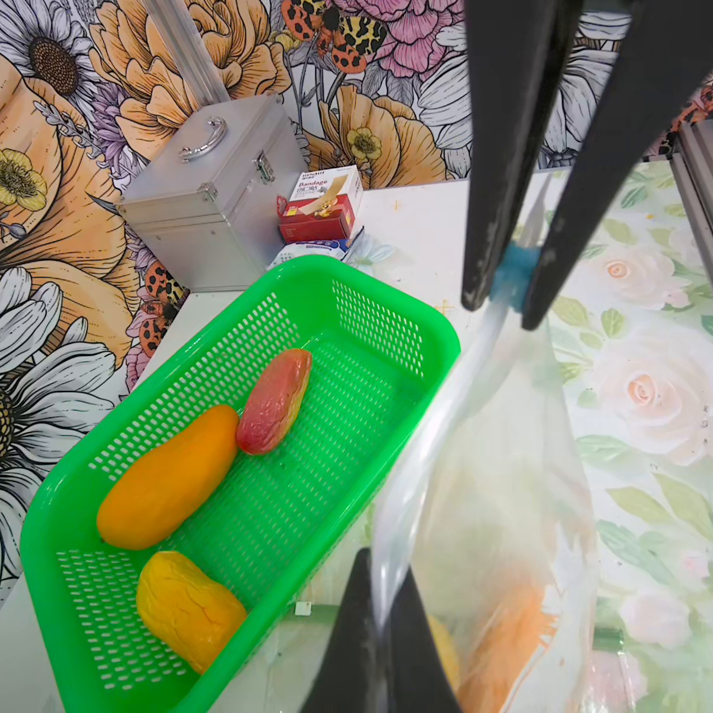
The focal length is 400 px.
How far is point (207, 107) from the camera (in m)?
0.667
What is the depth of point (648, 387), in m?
0.389
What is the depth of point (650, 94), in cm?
6.5
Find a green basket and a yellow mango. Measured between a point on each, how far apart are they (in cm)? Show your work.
Green basket: at (287, 501), depth ≈ 41.0 cm
Yellow mango: at (173, 479), depth ≈ 38.7 cm
Difference in the image plane ≈ 10.9 cm
Depth difference = 41.0 − 38.7 = 2.3 cm
Distance = √(difference in the image plane² + depth difference²) = √(10.9² + 2.3²) = 11.1 cm
